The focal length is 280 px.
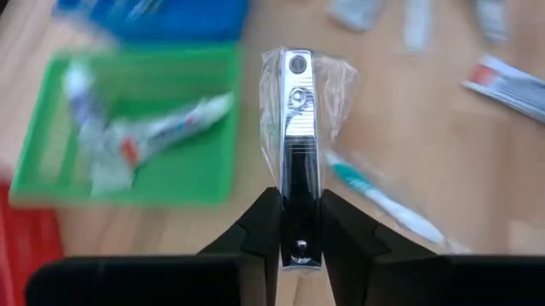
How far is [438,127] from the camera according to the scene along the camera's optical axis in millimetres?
222

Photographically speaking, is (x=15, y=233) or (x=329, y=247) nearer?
(x=329, y=247)

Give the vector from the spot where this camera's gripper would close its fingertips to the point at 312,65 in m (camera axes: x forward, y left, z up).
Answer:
(0.003, -0.005, 0.056)

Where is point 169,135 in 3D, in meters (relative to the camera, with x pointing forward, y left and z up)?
(0.226, 0.086, 0.017)

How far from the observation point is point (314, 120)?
0.349 ft

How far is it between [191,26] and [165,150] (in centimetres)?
10.2

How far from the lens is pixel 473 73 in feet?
0.754

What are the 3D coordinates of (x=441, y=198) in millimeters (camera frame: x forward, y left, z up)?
(208, -127, -33)

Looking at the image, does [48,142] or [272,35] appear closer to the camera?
[48,142]

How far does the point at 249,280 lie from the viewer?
4.6cm

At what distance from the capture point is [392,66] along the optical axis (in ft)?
0.788

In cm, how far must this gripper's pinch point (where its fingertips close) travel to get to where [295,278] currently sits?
11.9

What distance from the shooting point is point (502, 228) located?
19.9 centimetres

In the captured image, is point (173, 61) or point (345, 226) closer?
point (345, 226)

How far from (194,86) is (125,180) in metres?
0.099

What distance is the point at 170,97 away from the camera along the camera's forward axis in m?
0.248

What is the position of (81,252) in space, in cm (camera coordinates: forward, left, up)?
(22.4, 15.9, -7.9)

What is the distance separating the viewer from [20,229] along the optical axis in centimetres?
19.1

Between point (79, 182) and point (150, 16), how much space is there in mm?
144

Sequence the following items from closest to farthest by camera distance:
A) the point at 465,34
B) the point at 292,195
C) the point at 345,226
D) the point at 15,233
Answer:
the point at 345,226 < the point at 292,195 < the point at 15,233 < the point at 465,34

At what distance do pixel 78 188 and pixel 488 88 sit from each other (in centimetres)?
33.2

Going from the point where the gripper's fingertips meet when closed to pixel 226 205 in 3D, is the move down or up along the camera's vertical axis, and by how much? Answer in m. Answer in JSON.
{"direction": "down", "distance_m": 0.021}

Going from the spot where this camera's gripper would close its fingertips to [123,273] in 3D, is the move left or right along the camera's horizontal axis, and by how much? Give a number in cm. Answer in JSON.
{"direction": "left", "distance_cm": 3.0}

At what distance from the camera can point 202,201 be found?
0.551 feet

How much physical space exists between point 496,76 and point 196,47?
239 mm

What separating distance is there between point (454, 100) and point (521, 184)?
79mm

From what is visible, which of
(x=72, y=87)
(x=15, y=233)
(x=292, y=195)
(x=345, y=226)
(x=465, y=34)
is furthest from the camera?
(x=465, y=34)
